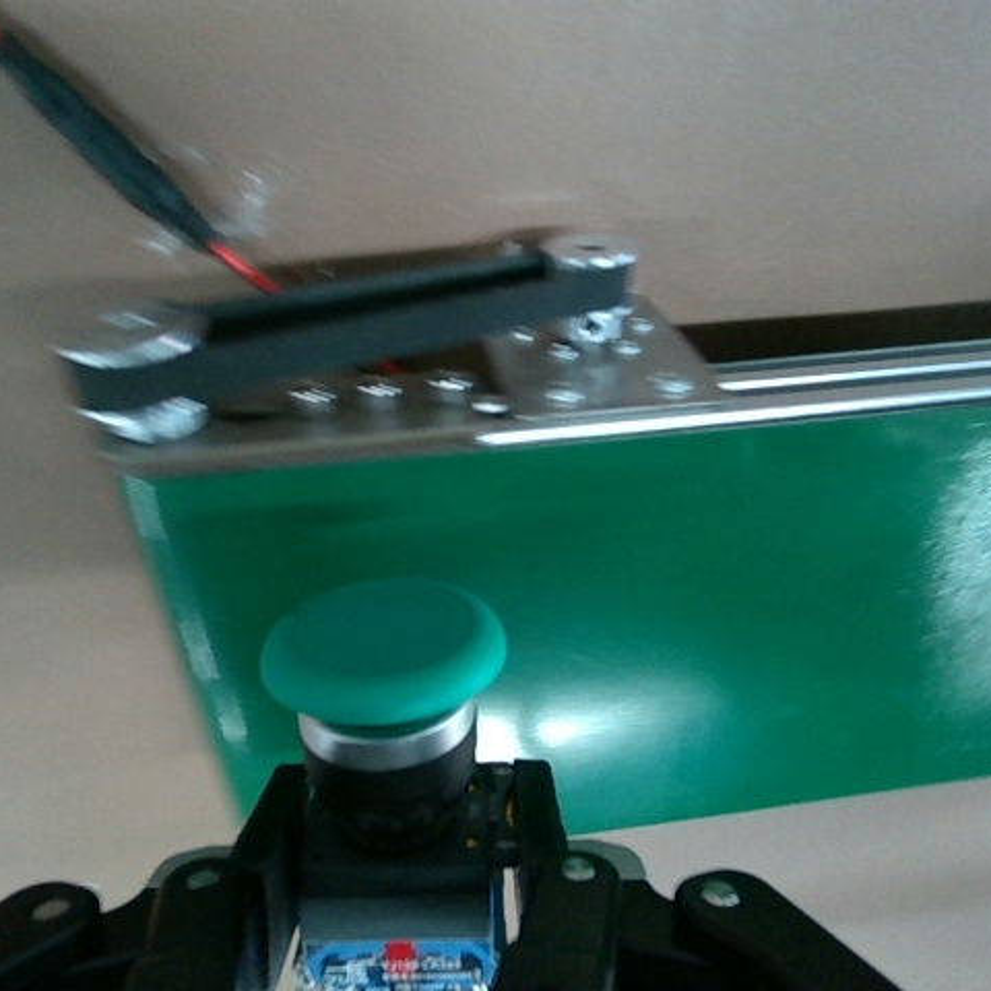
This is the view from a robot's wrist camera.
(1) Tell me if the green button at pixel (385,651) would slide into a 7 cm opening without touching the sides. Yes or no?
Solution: yes
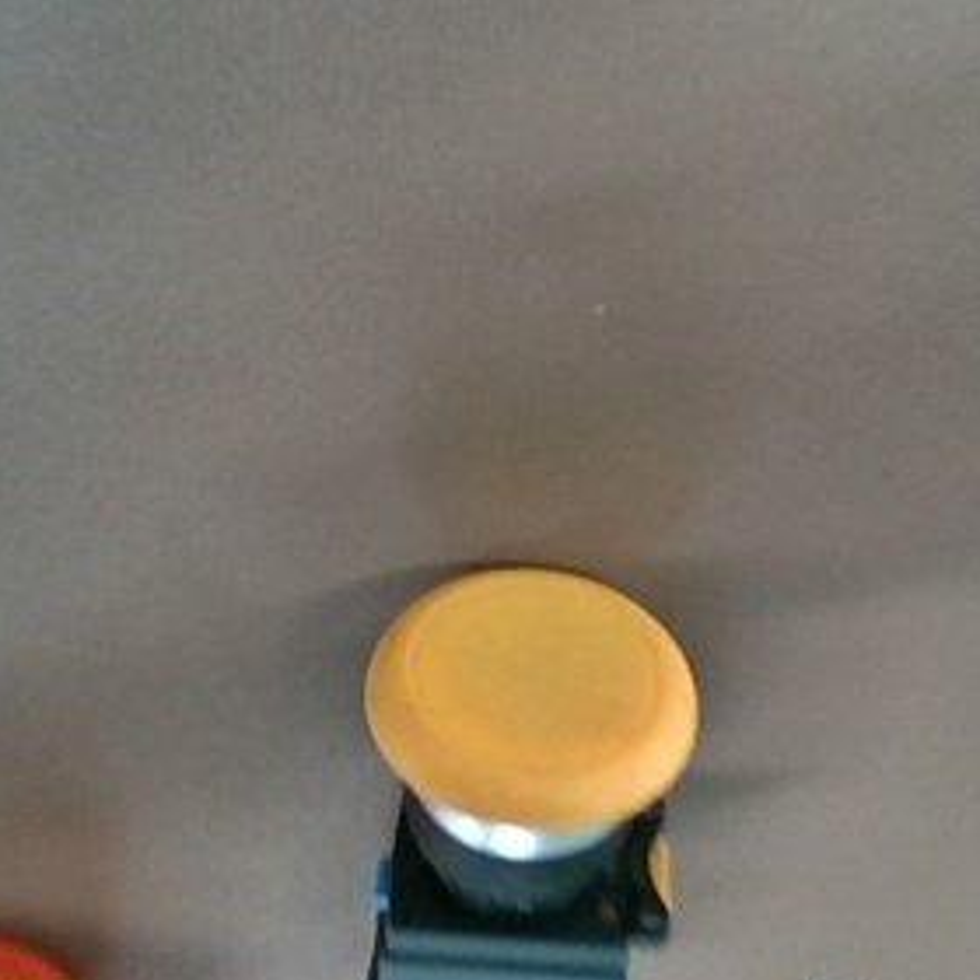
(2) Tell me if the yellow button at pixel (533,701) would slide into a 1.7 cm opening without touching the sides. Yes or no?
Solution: no
